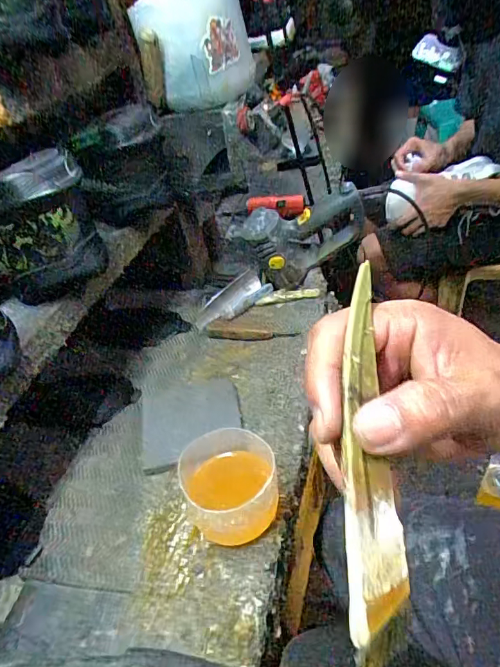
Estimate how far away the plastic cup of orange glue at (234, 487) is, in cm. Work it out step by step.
Edges: (227, 427), (227, 546)
Physical size ≈ 12.0 cm
Size in the image = 546 - 427 = 119 px
Focal length ≈ 450 px
Depth = focal length · physical size / size in the image = 450 · 12.0 / 119 = 45.4 cm
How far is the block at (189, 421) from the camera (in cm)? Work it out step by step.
Edges: (142, 439), (239, 401)
Physical size ≈ 13.2 cm
Size in the image = √((239 - 142)² + (439 - 401)²) = 104 px
Depth = focal length · physical size / size in the image = 450 · 13.2 / 104 = 57.1 cm
